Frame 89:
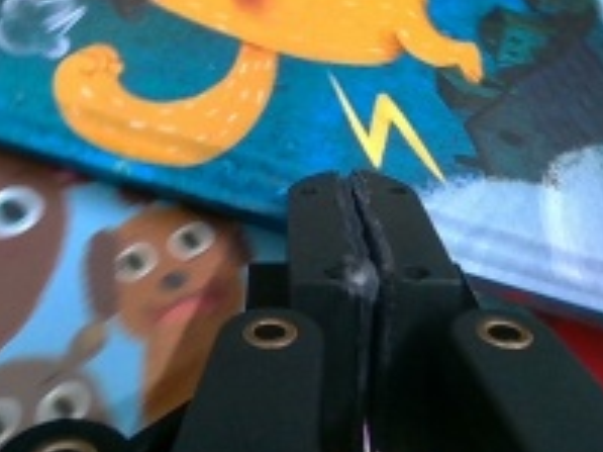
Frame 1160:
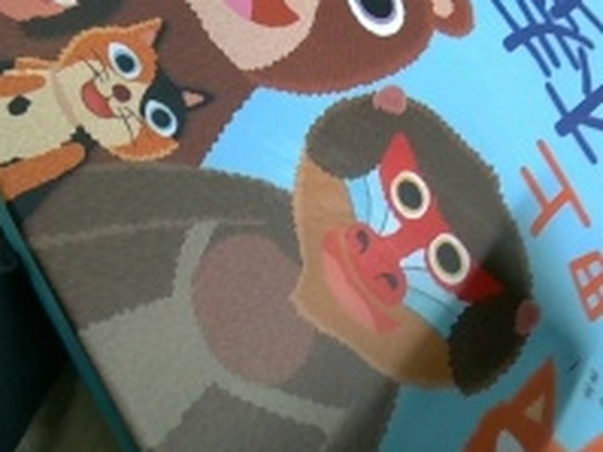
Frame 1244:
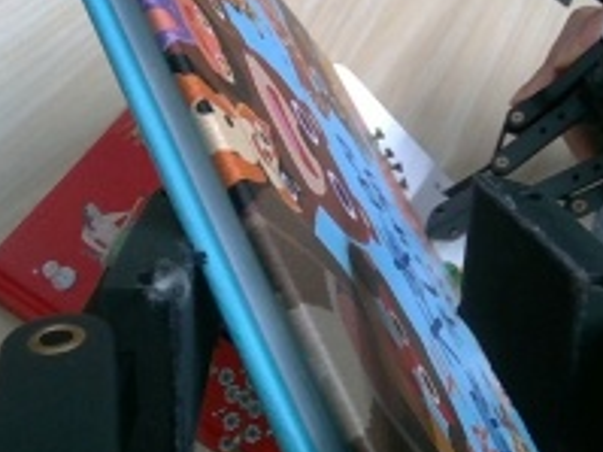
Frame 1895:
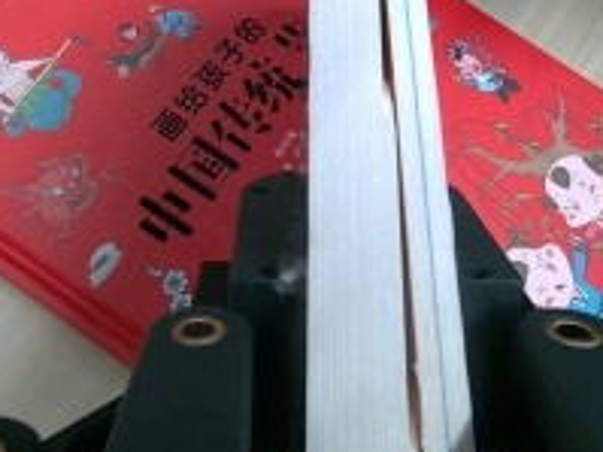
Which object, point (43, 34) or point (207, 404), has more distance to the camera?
point (43, 34)
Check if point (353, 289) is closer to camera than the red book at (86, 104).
yes
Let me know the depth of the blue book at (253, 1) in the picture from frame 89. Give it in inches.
4.9 in
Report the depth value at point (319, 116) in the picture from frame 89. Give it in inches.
4.4 in
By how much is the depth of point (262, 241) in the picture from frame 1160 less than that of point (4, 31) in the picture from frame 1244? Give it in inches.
8.9 in
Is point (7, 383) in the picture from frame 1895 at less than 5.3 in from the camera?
no
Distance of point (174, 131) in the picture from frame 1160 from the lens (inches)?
3.0 in
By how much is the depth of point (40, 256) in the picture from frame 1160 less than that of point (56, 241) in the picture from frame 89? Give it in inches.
1.7 in
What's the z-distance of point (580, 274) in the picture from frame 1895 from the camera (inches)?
8.4 in
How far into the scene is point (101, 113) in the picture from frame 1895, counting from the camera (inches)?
7.8 in
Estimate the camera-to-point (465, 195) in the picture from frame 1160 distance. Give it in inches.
3.7 in
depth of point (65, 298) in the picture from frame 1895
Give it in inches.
7.1 in
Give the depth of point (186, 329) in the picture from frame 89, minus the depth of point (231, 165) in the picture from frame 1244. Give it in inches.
1.0 in
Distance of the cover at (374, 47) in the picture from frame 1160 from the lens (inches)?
3.7 in
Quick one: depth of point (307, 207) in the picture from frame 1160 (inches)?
3.2 in
